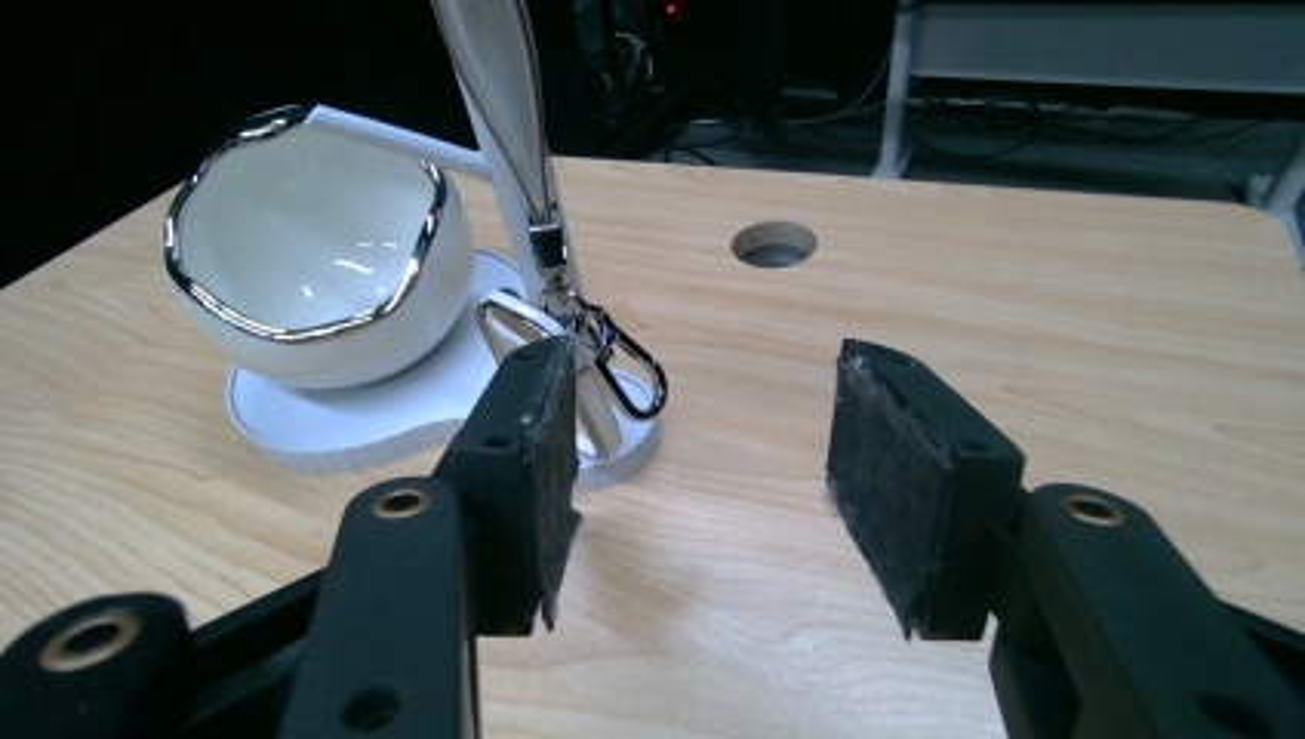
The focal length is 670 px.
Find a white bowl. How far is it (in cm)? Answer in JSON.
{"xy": [318, 254], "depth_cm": 35.5}
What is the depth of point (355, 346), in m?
0.29
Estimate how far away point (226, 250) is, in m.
0.32
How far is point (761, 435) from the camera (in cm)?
29.2
